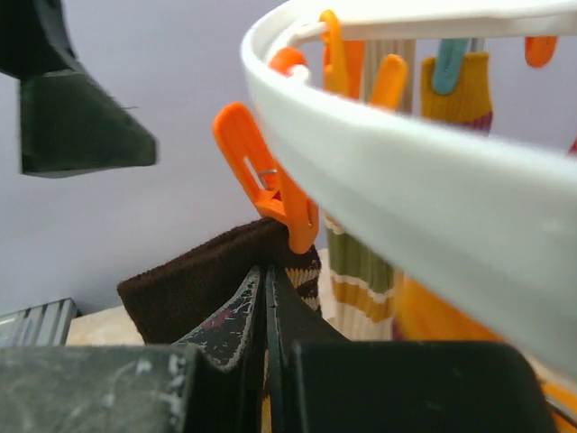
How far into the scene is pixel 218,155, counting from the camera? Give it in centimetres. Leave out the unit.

60.1

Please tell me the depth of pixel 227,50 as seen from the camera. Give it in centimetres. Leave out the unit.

52.1

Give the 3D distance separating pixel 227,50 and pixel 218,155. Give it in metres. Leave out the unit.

0.153

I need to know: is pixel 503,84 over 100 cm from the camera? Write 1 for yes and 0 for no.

0

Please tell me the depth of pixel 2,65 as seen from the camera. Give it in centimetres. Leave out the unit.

18.5

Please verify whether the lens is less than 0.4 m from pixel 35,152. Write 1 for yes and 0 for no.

1

